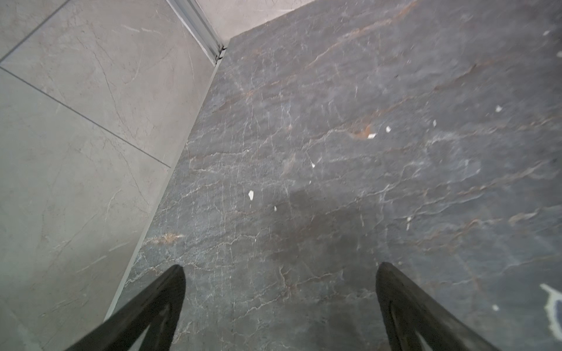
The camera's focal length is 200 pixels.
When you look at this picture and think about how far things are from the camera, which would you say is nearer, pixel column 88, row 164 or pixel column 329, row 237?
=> pixel column 329, row 237
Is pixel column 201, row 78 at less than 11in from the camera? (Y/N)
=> N
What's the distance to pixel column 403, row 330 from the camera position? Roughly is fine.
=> 3in
